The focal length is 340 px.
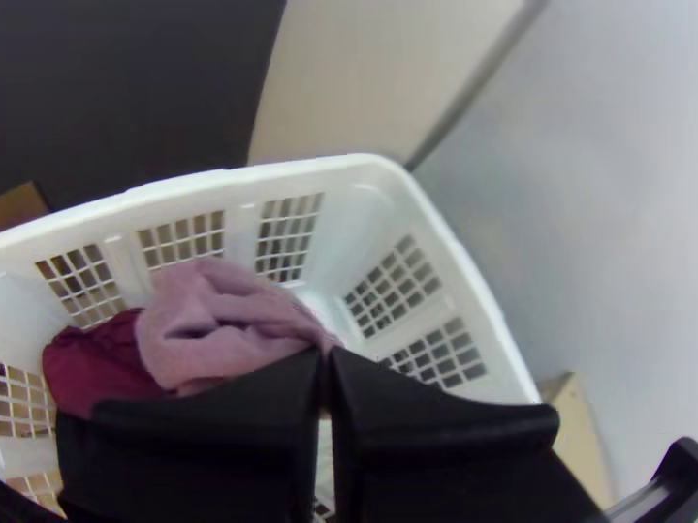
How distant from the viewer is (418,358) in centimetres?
44.6

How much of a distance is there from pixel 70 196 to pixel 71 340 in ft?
2.874

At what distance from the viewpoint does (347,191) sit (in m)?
0.427

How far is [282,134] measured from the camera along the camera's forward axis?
865 mm

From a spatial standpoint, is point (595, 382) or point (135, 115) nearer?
point (595, 382)

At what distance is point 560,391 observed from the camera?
353mm

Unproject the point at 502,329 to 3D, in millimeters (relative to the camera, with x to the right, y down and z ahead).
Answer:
(176, 76, 347)

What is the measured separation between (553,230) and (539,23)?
27.1cm

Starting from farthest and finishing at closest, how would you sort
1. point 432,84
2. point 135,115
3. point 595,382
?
1. point 135,115
2. point 432,84
3. point 595,382

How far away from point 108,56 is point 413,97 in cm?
73.3

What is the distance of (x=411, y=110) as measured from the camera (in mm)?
506

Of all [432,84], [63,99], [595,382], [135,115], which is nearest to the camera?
[595,382]

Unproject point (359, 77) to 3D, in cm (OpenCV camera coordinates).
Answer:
(2.5, -34.9, 56.9)

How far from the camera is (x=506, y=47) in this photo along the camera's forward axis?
34.3cm

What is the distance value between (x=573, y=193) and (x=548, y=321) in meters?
0.179

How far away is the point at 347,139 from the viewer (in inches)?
25.89

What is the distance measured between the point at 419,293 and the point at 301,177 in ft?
0.682

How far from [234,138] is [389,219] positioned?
0.841 metres

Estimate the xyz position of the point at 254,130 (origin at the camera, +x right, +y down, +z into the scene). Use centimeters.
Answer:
(-30.4, -43.4, 100.9)

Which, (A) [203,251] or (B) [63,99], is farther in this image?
(B) [63,99]

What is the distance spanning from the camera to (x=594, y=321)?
0.347 meters

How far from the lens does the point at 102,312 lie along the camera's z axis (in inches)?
13.79

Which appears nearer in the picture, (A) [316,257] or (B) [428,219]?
(B) [428,219]
